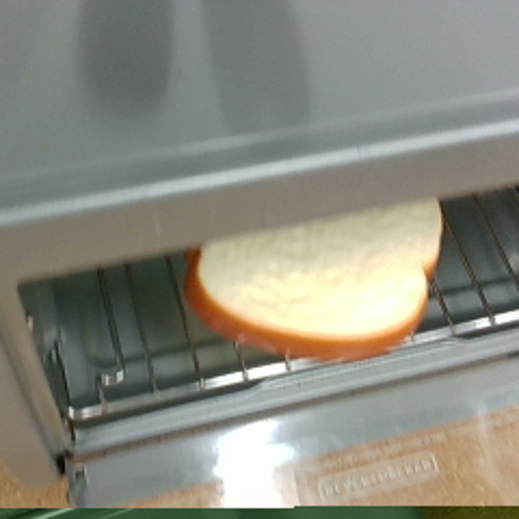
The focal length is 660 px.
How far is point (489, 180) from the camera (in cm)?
19.8
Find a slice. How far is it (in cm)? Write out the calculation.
Pixel: (331, 288)
Opposite edges: (199, 317), (433, 270)
Span in the image = sqrt((433 - 199)^2 + (317 - 270)^2) = 239 px
True span: about 9.5 cm
Distance from the camera = focal length * true span / span in the image = 660 * 9.5 / 239 = 26.2 cm
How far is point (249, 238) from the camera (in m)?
0.26
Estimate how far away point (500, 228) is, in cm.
37.2
